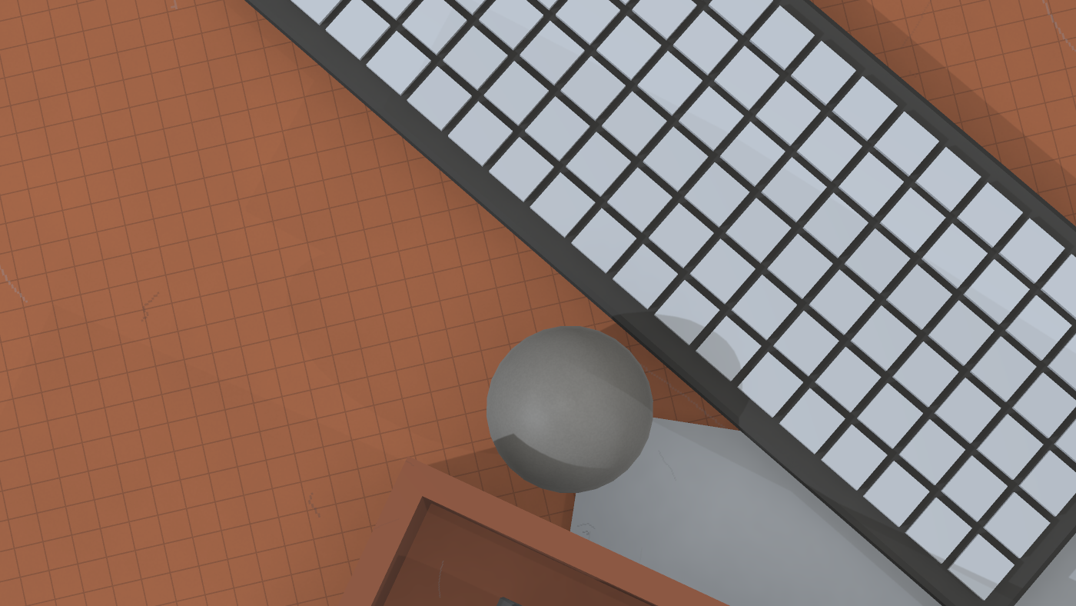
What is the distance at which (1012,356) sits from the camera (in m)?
0.903

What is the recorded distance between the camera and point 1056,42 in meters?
0.934

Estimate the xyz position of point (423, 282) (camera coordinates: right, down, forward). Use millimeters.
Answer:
(-41, -7, 925)

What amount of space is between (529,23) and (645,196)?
7.3 cm

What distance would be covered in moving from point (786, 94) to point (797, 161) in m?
0.024

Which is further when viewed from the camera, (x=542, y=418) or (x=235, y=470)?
(x=235, y=470)

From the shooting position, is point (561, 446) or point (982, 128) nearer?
point (561, 446)

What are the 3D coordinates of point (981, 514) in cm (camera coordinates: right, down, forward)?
(15.2, 7.3, 89.7)

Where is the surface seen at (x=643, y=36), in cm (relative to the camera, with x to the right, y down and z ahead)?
(3.7, -9.3, 91.5)

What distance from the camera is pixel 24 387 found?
36.25 inches

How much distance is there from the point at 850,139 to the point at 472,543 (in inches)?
7.57

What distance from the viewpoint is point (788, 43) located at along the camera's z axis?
915mm

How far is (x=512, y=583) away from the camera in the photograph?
2.980ft

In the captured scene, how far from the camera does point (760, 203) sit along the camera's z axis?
0.909 m

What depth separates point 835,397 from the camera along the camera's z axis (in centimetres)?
90.1

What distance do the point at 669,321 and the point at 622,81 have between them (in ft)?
0.283

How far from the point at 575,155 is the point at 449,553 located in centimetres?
14.5

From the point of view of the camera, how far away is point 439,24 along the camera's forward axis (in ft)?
3.003

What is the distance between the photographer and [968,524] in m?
0.900

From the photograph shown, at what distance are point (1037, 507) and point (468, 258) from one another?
0.708 ft
